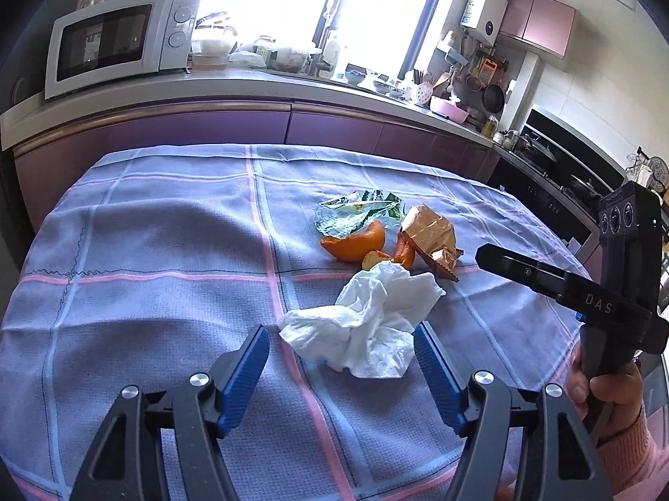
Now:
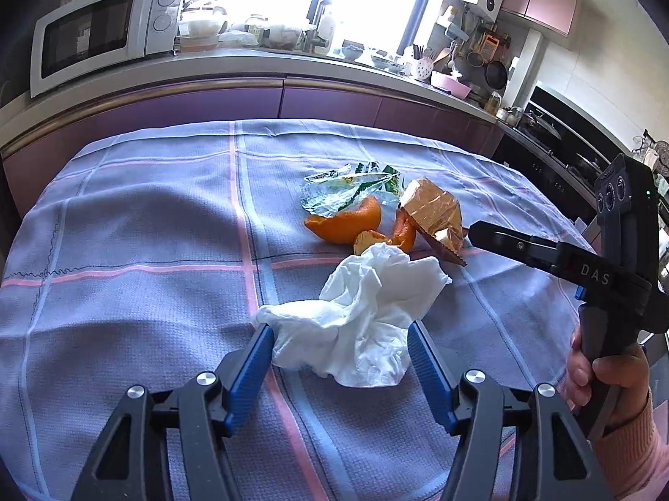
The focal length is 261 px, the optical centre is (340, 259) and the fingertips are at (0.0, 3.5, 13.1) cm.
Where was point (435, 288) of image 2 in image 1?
[431, 299]
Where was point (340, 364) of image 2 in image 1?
[354, 359]
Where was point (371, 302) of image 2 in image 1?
[379, 309]
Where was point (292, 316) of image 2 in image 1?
[316, 317]
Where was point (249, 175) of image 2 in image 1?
[267, 198]
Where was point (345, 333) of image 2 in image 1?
[356, 335]
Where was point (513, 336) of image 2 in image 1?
[501, 343]
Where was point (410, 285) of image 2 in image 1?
[410, 297]
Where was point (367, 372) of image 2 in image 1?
[377, 365]
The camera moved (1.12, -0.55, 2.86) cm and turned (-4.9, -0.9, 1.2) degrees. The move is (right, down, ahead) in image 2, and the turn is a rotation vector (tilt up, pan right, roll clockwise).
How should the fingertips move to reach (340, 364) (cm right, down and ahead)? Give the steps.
Same point in image 1: (354, 359)
Lens distortion: small
With the camera's turn undone = (354, 359) rotated by (4.9, 0.9, -1.2) degrees = (359, 334)
Shift in y = 334 - 364 = -30 px
Pixels from centre = 334 - 259 = 75 px
Depth = (focal length * move down - pixels from centre * move ahead) / shift = (261 * (-0.55) - 75 * 2.86) / (-30) = (-143.55 - 214.5) / (-30) = -358.05 / (-30) = 11.9 cm
Right of the camera: about 0.0 cm
Down from the camera: about 5.1 cm
Offset = (right, down, depth) - fingertips = (0.0, 5.1, 11.9) - (0.0, 3.5, 13.1) = (0.0, 1.6, -1.2) cm
Between the fingers? maybe
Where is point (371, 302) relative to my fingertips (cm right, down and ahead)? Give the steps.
Same point in image 1: (379, 309)
Lens distortion: too large to triangulate
Depth by eye: about 13.3 cm
Right of the camera = (x - centre x) * depth / focal length = (371 - 340) * 13.3 / 261 = 1.6 cm
Down from the camera = (y - centre y) * depth / focal length = (302 - 259) * 13.3 / 261 = 2.2 cm
Offset = (right, down, depth) - fingertips = (1.6, 2.2, 13.3) - (0.0, 3.5, 13.1) = (1.6, -1.3, 0.2) cm
Between the fingers? maybe
